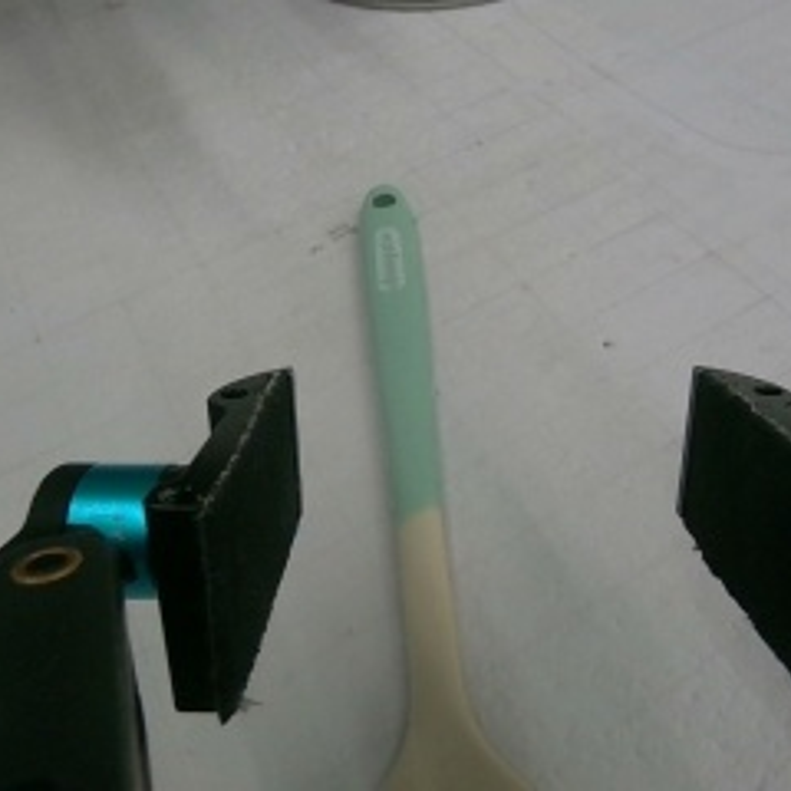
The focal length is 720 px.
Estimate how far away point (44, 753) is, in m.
0.046
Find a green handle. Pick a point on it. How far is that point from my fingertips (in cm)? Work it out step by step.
Where the fingertips would meet: pixel (474, 435), depth ≈ 11.2 cm
Green handle: pixel (397, 291), depth ≈ 19.3 cm
Forward = object depth − fingertip depth = 19.3 − 11.2 = 8.1 cm
Right of the fingertips ≈ -1.4 cm
Down from the fingertips ≈ -3.4 cm
Straight-line distance = √(forward² + right² + down²) = √(8.1² + (-1.4)² + (-3.4)²) = 8.9 cm
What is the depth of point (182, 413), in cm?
17.6
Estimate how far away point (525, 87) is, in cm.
24.5
